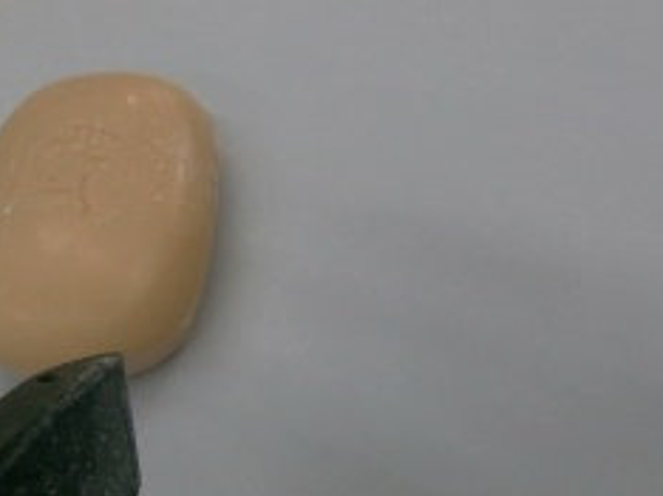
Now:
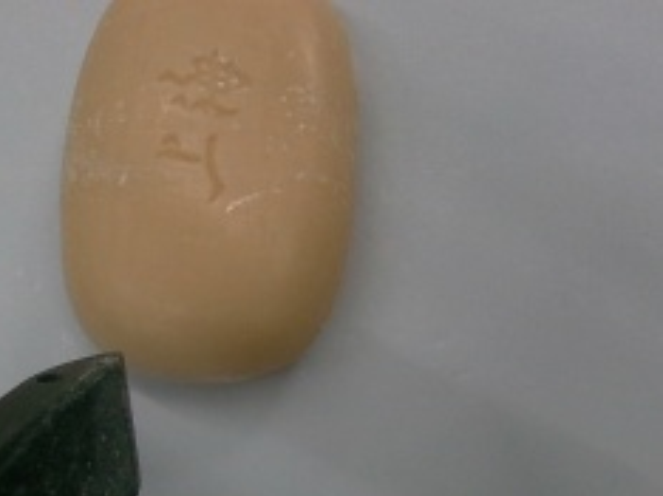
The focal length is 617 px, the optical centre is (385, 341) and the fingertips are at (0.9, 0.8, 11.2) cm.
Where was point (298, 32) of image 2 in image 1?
[162, 106]
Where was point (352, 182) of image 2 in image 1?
[212, 215]
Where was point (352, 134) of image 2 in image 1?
[210, 178]
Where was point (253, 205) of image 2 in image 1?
[116, 220]
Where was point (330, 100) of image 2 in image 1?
[188, 150]
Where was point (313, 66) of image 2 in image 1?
[173, 127]
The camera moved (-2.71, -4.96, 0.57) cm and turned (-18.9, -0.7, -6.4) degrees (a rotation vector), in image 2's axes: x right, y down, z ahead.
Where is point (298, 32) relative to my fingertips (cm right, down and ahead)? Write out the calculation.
In image 1: (162, 106)
Lens distortion: small
With the camera's turn undone = (162, 106) rotated by (18.9, 0.7, 6.4) degrees = (168, -201)
Parallax in y = -201 − 32 = -233 px
Pixels from centre = -201 − 341 = -542 px
Depth = (focal length × move down − pixels from centre × move ahead) / parallax = (617 × (-4.96) − (-542) × 0.57) / (-233) = (-3060.32 − (-308.94)) / (-233) = -2751.38 / (-233) = 11.8 cm
Right of the camera = (x − centre x) × depth / focal length = (298 − 385) × 11.8 / 617 = -1.7 cm
Down from the camera = (y − centre y) × depth / focal length = (32 − 341) × 11.8 / 617 = -5.9 cm
Offset = (right, down, depth) − fingertips = (-1.7, -5.9, 11.8) − (0.9, 0.8, 11.2) = (-2.6, -6.7, 0.6) cm
Is that point where the fingertips would close? no
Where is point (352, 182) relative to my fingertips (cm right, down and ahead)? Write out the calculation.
In image 1: (212, 215)
Lens distortion: small
With the camera's turn undone = (212, 215) rotated by (18.9, 0.7, 6.4) degrees = (226, -42)
Parallax in y = -42 − 182 = -224 px
Pixels from centre = -42 − 341 = -383 px
Depth = (focal length × move down − pixels from centre × move ahead) / parallax = (617 × (-4.96) − (-383) × 0.57) / (-224) = (-3060.32 − (-218.31)) / (-224) = -2842.01 / (-224) = 12.7 cm
Right of the camera = (x − centre x) × depth / focal length = (352 − 385) × 12.7 / 617 = -0.7 cm
Down from the camera = (y − centre y) × depth / focal length = (182 − 341) × 12.7 / 617 = -3.3 cm
Offset = (right, down, depth) − fingertips = (-0.7, -3.3, 12.7) − (0.9, 0.8, 11.2) = (-1.6, -4.1, 1.5) cm
Is that point where the fingertips would close? no
